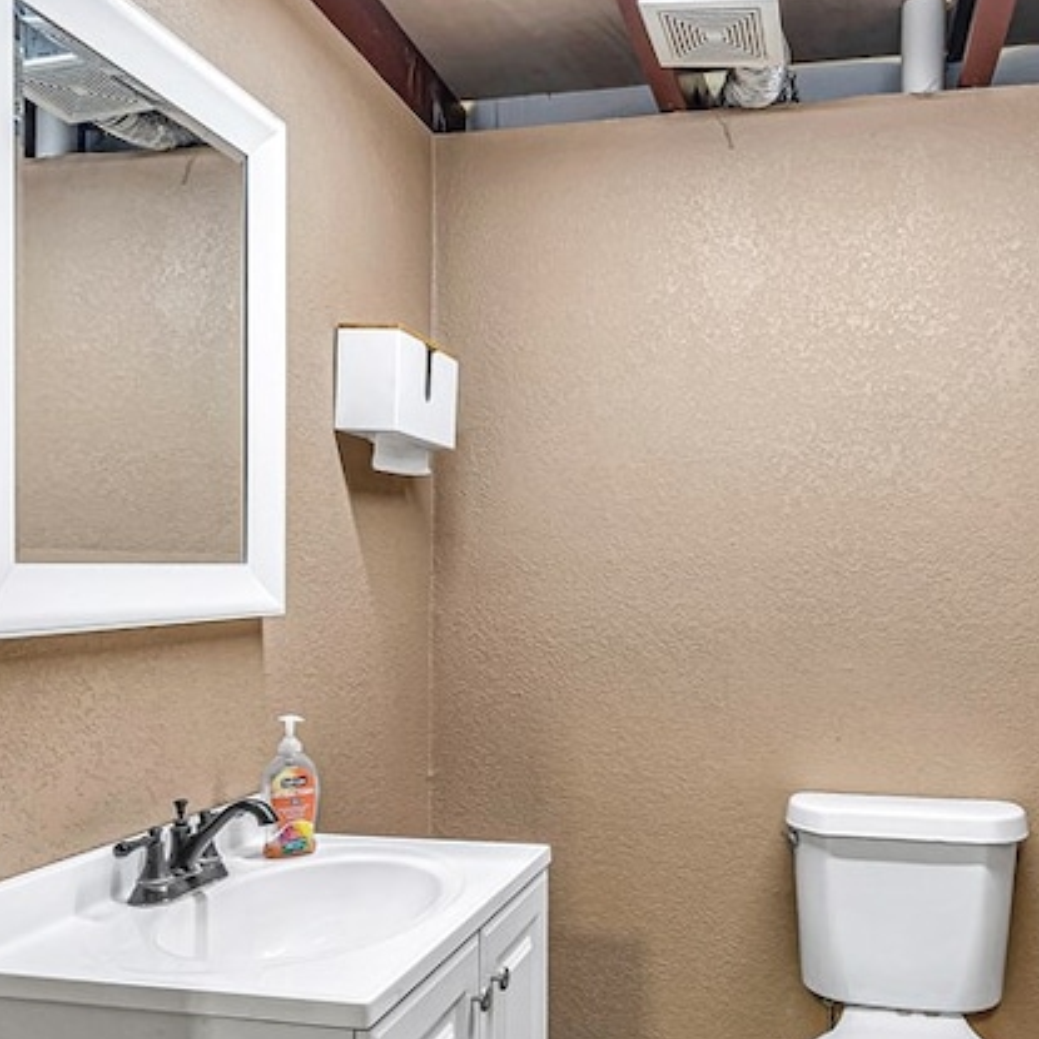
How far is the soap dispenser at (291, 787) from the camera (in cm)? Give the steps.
Endpoints: (291, 715), (291, 858)
Real size ≈ 22.3 cm
Size in pixels = 858 - 715 = 143 px
Focal length ≈ 1120 px
Depth = focal length * real size / size in pixels = 1120 * 22.3 / 143 = 174.7 cm
